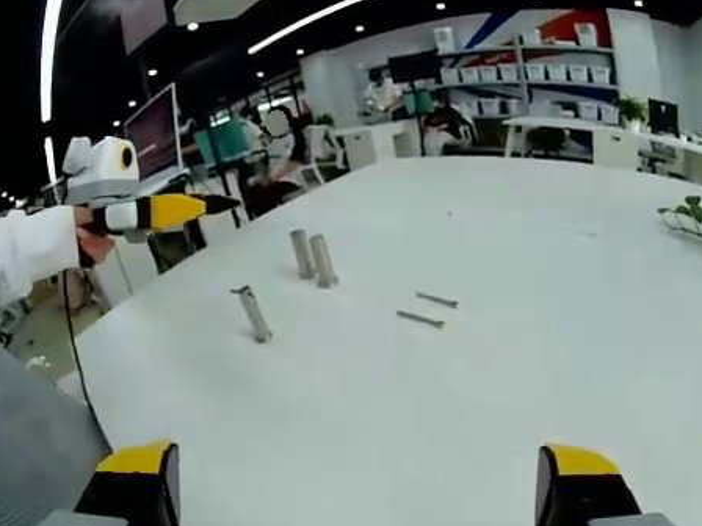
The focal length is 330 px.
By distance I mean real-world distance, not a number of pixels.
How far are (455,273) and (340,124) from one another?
5869 millimetres

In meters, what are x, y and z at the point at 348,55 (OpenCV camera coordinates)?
(-0.012, -3.921, 5.413)

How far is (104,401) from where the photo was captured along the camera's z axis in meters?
0.289

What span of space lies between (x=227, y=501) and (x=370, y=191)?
0.748 m

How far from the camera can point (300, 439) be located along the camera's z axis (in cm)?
21.9

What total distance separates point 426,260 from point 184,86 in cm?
202.8

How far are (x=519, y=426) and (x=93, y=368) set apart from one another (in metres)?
0.519

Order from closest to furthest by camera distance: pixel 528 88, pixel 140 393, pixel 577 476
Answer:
pixel 577 476
pixel 140 393
pixel 528 88

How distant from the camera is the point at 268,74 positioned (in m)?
5.665

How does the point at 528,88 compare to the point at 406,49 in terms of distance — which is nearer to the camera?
the point at 528,88

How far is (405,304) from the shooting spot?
353 mm

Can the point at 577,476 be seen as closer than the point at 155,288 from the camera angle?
Yes

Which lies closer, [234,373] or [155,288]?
[234,373]

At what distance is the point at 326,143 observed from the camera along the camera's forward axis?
3.512 meters

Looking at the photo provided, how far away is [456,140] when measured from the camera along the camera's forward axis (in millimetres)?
4346

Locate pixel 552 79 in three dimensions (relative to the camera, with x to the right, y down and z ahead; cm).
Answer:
(288.5, -276.4, 365.7)

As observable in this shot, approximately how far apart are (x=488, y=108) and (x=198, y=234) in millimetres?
5031

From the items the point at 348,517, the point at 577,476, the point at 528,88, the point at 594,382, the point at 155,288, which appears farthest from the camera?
the point at 528,88

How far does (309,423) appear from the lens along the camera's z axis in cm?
23.3

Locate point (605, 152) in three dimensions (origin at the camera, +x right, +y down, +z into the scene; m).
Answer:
(2.037, -0.965, 2.013)

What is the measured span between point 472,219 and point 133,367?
55.6 centimetres

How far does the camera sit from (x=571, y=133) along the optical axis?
3.331 meters

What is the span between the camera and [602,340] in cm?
23.4
